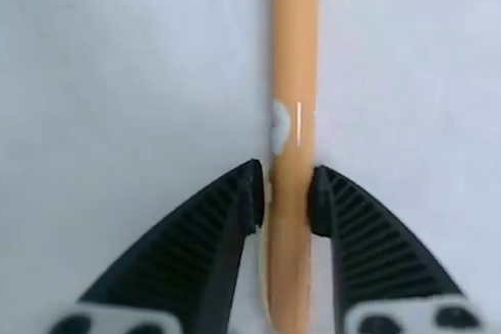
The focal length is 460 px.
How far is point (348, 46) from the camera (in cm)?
14.8
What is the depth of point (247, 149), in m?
0.150
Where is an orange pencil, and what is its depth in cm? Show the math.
Location: (295, 19)
Edge pixels: (273, 110), (315, 111)
Apparent size = √((315 - 273)² + (111 - 110)²) = 42 px
Actual size ≈ 1.3 cm
Distance = focal length · actual size / apparent size = 460 · 1.3 / 42 = 14.2 cm
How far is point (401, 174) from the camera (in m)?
0.156
